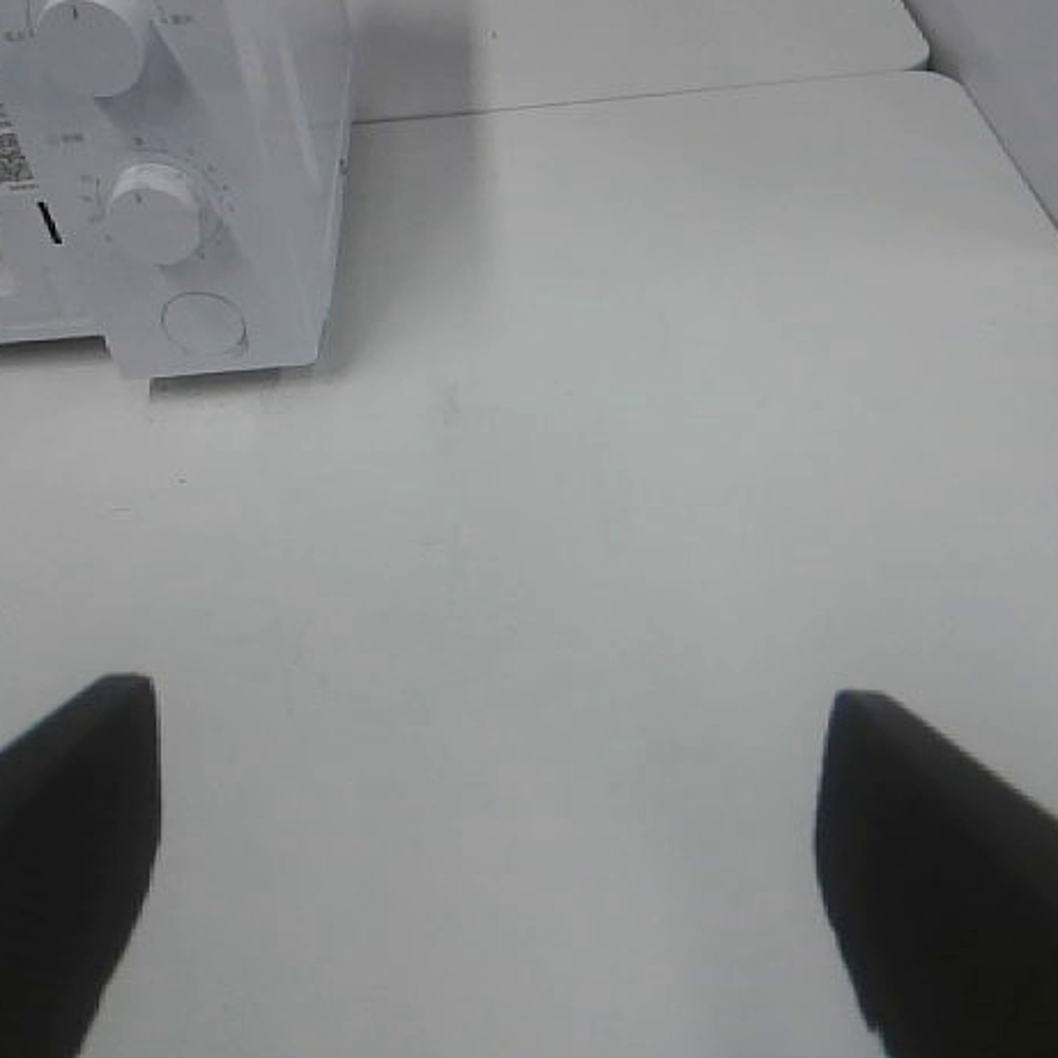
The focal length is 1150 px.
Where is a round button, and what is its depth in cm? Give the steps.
Position in the image: (93, 24)
Edges: (37, 35), (150, 35)
Size in the image = 150 - 37 = 113 px
True size ~ 3.7 cm
Depth = focal length * true size / size in the image = 1150 * 3.7 / 113 = 37.7 cm
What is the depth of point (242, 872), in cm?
38.2
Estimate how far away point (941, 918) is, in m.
0.097
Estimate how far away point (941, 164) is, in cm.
61.7
